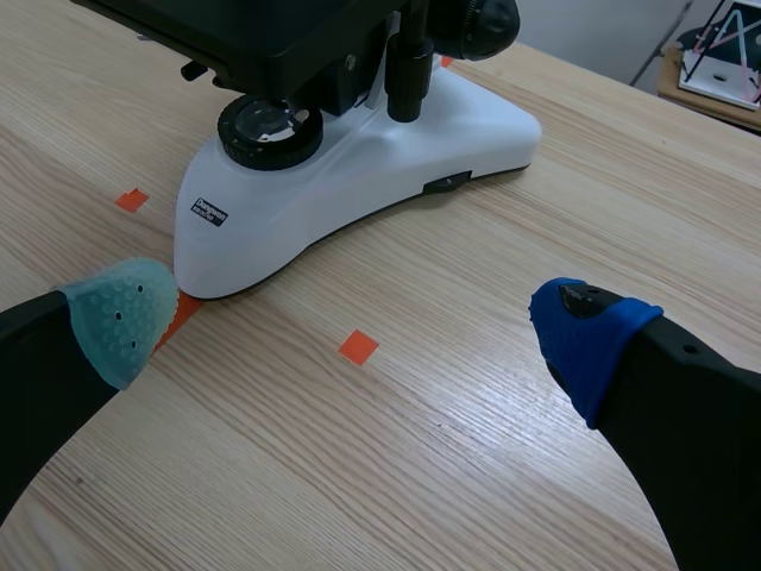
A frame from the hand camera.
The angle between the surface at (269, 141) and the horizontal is 5°.
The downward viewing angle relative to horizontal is 59°.
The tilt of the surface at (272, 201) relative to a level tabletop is 31°.
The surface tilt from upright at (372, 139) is 61°.
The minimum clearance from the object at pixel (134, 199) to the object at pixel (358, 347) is 19.7 cm.
